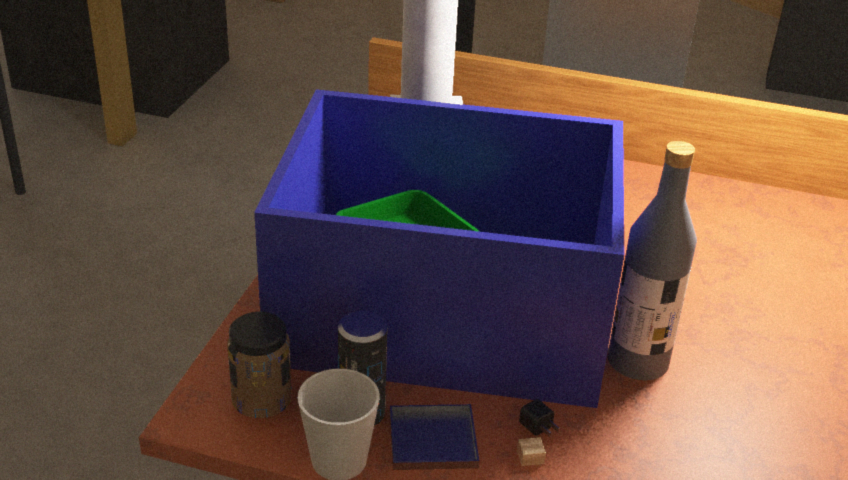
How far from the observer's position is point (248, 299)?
4.633 ft

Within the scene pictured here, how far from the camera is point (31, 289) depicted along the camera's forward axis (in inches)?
104.34

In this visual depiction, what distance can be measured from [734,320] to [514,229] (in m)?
0.313

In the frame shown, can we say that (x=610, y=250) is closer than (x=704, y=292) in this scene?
Yes

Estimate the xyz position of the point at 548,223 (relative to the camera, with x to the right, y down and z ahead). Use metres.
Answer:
(0.169, -0.022, 1.478)

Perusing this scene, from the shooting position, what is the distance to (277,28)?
3.966 meters

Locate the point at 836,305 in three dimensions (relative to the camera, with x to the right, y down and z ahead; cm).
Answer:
(55.0, 8.7, 145.2)

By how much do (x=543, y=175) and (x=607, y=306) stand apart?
300 millimetres

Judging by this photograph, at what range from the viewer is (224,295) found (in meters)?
2.661

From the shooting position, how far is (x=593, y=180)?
1431 millimetres

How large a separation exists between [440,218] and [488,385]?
0.864 ft

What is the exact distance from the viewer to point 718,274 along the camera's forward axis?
150.0cm

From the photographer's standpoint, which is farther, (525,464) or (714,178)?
(714,178)

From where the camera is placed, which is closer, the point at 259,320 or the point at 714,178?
the point at 259,320

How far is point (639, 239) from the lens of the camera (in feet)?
4.006

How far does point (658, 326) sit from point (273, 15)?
120.58 inches

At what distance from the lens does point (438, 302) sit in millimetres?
1216
